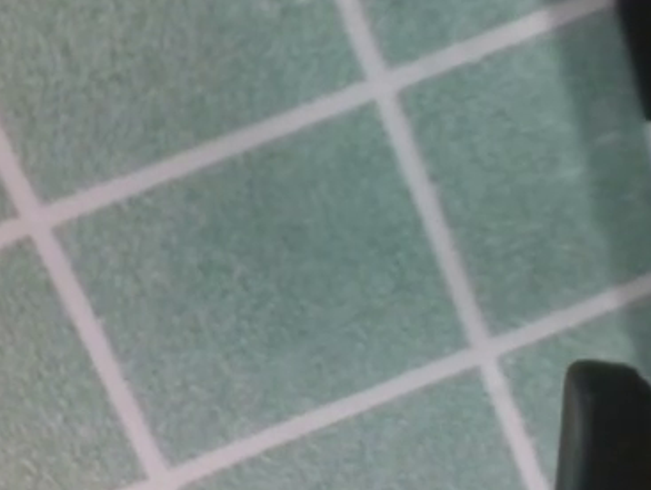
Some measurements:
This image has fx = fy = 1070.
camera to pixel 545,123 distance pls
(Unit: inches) 5.3 in.
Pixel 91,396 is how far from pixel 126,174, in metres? 0.029 m.
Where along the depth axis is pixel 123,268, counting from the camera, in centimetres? 13.5 cm.
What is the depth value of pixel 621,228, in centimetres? 13.8 cm.
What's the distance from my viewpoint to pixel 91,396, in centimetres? 13.9 cm.
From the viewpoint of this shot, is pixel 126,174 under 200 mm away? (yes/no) Yes.
